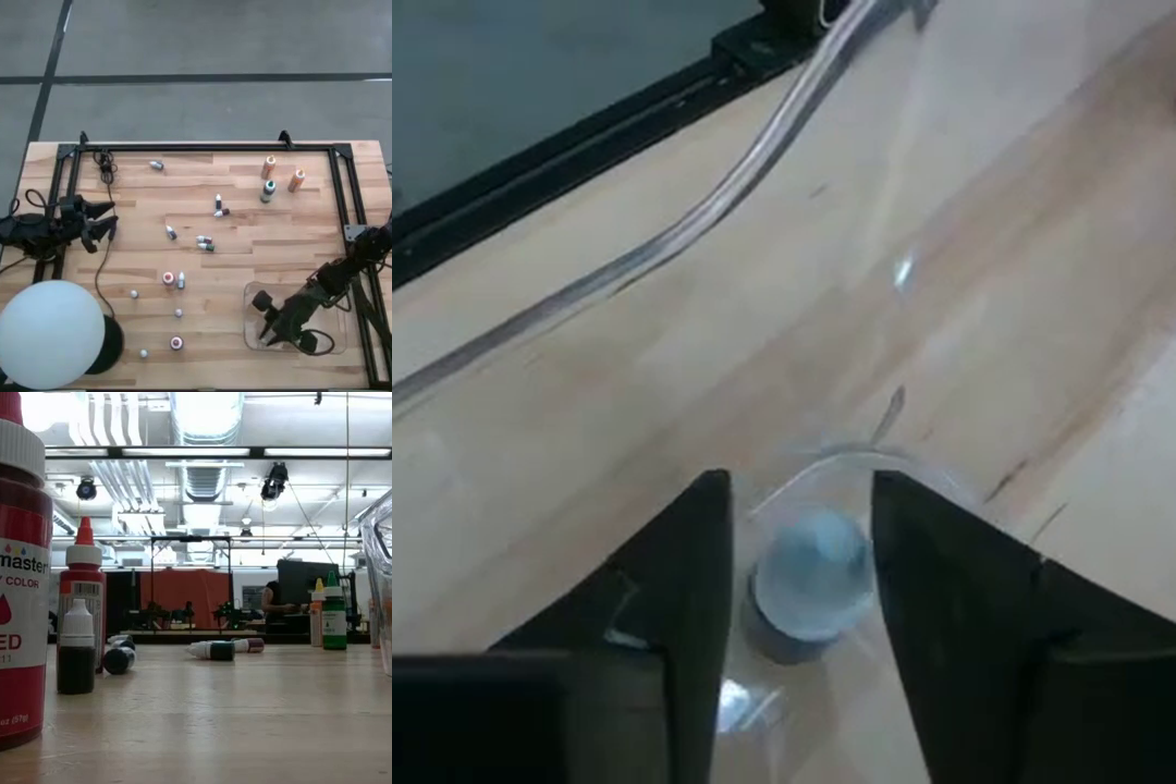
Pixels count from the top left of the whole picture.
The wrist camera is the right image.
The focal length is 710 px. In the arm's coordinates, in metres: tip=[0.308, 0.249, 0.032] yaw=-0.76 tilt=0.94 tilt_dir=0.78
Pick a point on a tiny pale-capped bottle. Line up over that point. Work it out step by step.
Tiny pale-capped bottle: at (813, 578)
Going straight down, the gripper lands at: (803, 553)
Offset right in the picture ≈ 0.001 m
Offset up in the picture ≈ -0.004 m
Picture right, in the arm's axes = (cos(yaw), sin(yaw)) = (cos(-0.76), sin(-0.76)) = (0.725, -0.689)
Picture up, in the arm's axes = (-sin(yaw), cos(yaw)) = (0.689, 0.725)
Move = offset right * picture right + offset up * picture up = 0.001 * (0.725, -0.689) + (-0.004) * (0.689, 0.725) = (-0.002, -0.004) m
Target = tip + move = (0.308, 0.249) + (-0.002, -0.004) = (0.306, 0.245) m
Length of the move = sqrt((-0.002)^2 + (-0.004)^2) = 0.004 m
Lined up before the move (within 0.02 m)? 0.004 < 0.02, so yes
